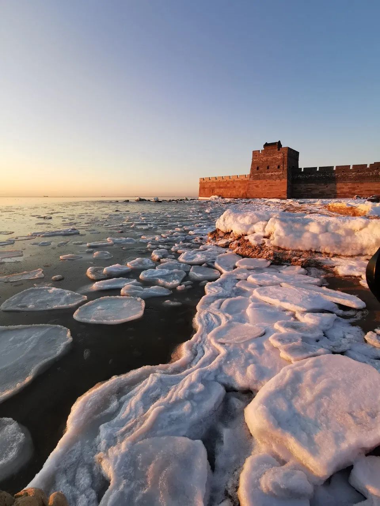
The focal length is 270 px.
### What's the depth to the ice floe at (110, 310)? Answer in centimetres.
353 centimetres.

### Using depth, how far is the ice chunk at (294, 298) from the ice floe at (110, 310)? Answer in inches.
It's about 95 inches.

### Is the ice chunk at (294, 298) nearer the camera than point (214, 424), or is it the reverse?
Point (214, 424) is closer.

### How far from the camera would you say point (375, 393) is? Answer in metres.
It's 2.03 metres away.

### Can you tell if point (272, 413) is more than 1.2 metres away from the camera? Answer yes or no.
yes

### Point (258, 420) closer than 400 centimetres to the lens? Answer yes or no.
yes

